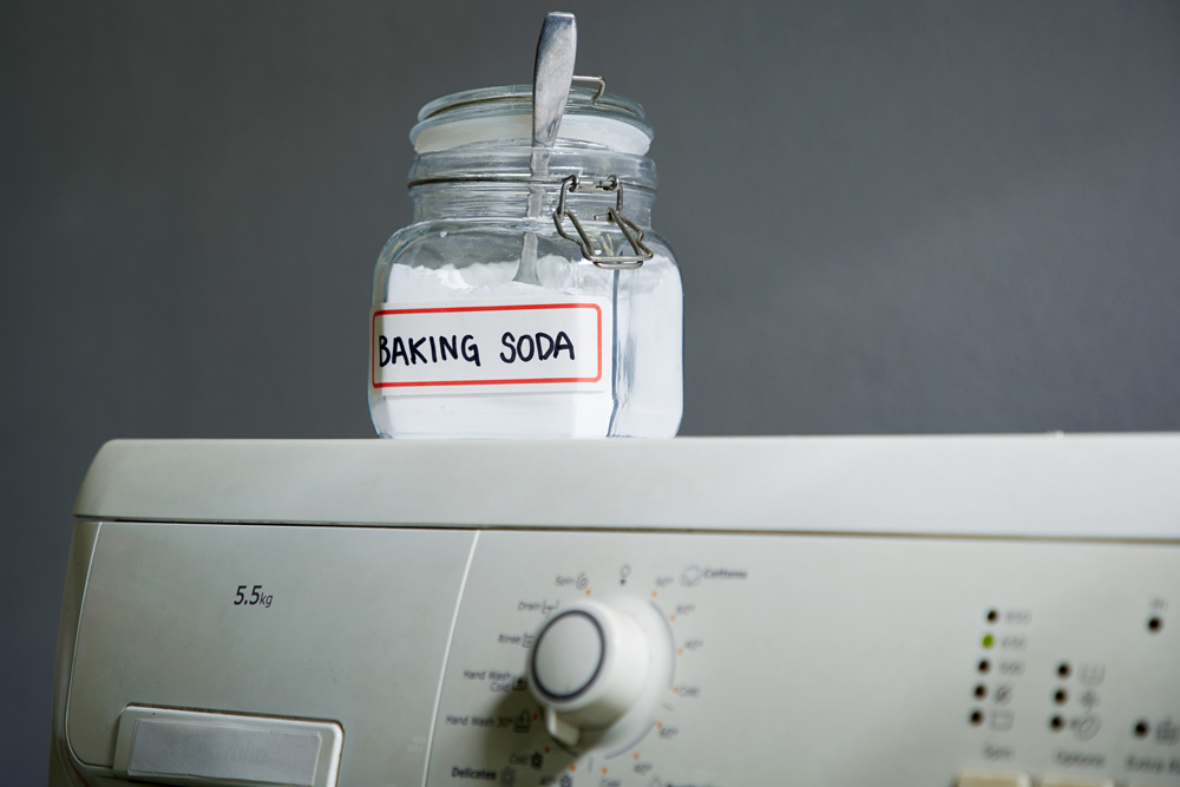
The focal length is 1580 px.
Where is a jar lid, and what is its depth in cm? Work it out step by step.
Location: (516, 120)
Edges: (419, 118), (646, 120)
Apparent span = √((646 − 419)² + (120 − 118)²) = 227 px
True span ≈ 8.9 cm
Distance from the camera = focal length × true span / apparent span = 1580 × 8.9 / 227 = 61.9 cm
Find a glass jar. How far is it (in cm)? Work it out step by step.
Location: (528, 280)
Edges: (516, 435), (530, 89)
Apparent span = √((530 − 516)² + (435 − 89)²) = 346 px
True span ≈ 13.1 cm
Distance from the camera = focal length × true span / apparent span = 1580 × 13.1 / 346 = 59.8 cm
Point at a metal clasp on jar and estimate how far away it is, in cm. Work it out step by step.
Location: (610, 218)
Edges: (562, 181), (640, 266)
Apparent span = √((640 − 562)² + (266 − 181)²) = 115 px
True span ≈ 4.3 cm
Distance from the camera = focal length × true span / apparent span = 1580 × 4.3 / 115 = 59.1 cm
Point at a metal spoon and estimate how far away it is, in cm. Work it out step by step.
Location: (546, 115)
Edges: (525, 280), (561, 13)
Apparent span = √((561 − 525)² + (280 − 13)²) = 269 px
True span ≈ 9.9 cm
Distance from the camera = focal length × true span / apparent span = 1580 × 9.9 / 269 = 58.1 cm
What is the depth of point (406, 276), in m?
0.595
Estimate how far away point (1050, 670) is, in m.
0.435
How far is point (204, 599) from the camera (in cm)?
53.1
